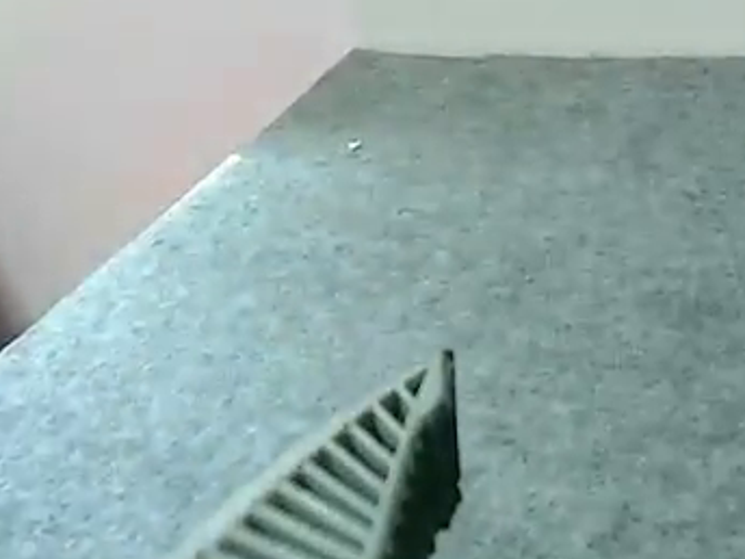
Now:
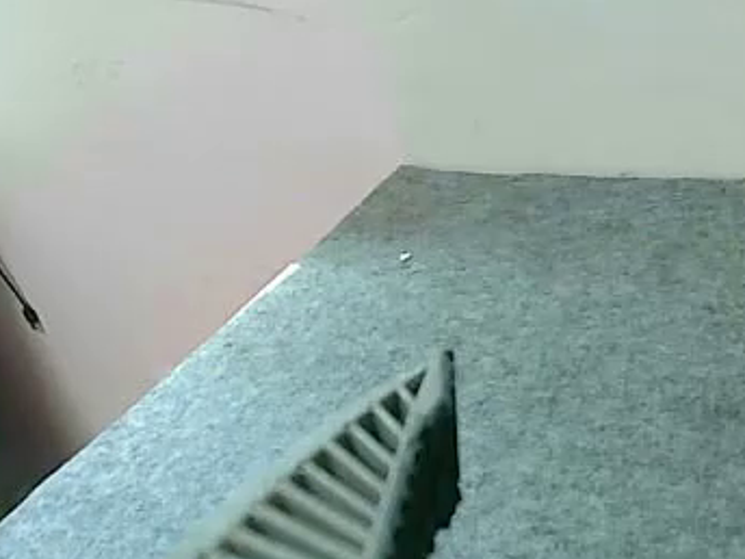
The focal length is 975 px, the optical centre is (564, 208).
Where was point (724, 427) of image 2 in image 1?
[705, 325]
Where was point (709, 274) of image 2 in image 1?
[689, 158]
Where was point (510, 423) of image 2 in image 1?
[466, 322]
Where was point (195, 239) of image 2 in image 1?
[137, 134]
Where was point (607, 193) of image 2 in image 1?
[578, 75]
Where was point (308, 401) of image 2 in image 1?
[243, 302]
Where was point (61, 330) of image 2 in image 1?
[3, 232]
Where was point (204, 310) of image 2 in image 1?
[152, 211]
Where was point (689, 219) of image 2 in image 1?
[668, 101]
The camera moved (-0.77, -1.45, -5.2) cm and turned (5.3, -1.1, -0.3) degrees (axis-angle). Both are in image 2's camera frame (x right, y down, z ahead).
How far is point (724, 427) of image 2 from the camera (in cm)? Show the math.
Same point in image 1: (705, 325)
Lens distortion: small
Corrected for the turn = (705, 325) rotated by (-5.3, 1.1, 0.3) degrees = (726, 419)
Disparity in y = 419 - 427 = -8 px, too small to triangulate
Depth by eye: about 39.8 cm
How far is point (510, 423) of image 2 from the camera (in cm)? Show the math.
Same point in image 1: (466, 322)
Lens distortion: small
Corrected for the turn = (466, 322) rotated by (-5.3, 1.1, 0.3) degrees = (483, 414)
Disparity in x = 483 - 510 = -27 px
Pixels from centre = 483 - 564 = -81 px
Depth = (focal length * move right - pixels from centre * move ahead) / disparity = (975 * (-0.77) - (-81) * (-5.2)) / (-27) = (-750.75 - 421.2) / (-27) = -1171.95 / (-27) = 43.4 cm
